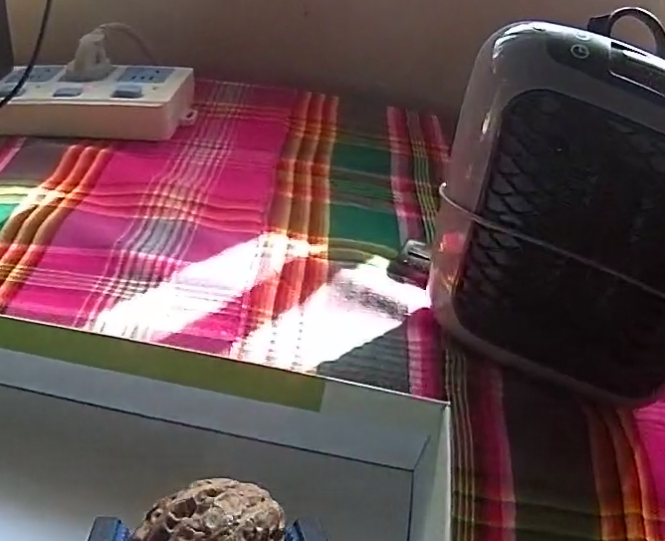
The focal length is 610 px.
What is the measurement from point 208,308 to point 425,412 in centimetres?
10.7

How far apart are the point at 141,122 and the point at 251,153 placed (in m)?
0.069

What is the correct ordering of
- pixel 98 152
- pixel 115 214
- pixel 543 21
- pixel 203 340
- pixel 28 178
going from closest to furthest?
pixel 203 340 < pixel 115 214 < pixel 28 178 < pixel 98 152 < pixel 543 21

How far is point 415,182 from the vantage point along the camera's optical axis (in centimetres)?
36.3

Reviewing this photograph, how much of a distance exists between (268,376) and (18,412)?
0.089 m

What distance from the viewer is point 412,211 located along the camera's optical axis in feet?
1.097

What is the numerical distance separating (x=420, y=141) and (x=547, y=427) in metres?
0.240

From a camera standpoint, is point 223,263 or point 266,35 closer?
point 223,263

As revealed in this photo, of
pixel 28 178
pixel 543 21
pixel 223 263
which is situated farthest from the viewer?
pixel 543 21

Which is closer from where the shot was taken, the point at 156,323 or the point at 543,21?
the point at 156,323

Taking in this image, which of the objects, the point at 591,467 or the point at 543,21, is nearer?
the point at 591,467

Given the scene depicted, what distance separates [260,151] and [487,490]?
24.2 centimetres

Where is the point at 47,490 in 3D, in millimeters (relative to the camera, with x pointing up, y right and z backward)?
(-66, -86, -164)

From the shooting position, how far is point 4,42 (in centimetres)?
36.8

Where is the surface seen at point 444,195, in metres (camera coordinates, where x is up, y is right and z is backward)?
(0.029, 0.042, -0.228)

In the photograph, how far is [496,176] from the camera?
7.95 inches

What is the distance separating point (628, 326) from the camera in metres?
0.205

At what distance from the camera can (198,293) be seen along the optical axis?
9.84 inches

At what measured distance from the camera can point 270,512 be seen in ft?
0.342

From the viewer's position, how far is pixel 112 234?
273 millimetres

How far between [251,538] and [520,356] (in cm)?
15.8

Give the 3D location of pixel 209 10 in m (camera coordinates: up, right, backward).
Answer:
(0.212, -0.088, -0.458)

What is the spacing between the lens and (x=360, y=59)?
466mm
